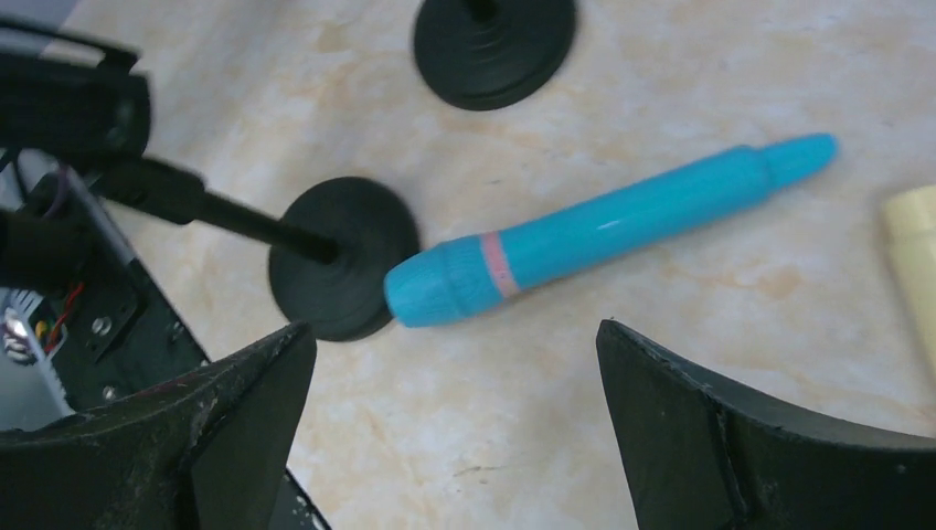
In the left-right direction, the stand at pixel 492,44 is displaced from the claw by 2 centimeters right.
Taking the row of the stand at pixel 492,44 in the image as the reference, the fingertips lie below it.
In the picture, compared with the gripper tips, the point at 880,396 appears lower.
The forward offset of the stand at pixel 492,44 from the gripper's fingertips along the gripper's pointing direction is 22 centimeters.
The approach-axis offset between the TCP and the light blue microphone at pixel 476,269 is 8 centimeters.
